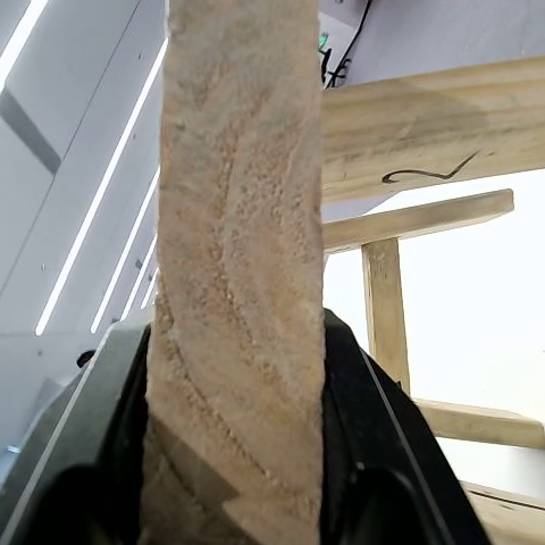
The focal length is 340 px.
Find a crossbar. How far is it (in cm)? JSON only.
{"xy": [416, 223], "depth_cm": 17.9}
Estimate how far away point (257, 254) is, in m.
0.064
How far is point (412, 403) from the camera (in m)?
0.057
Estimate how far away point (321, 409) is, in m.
0.060
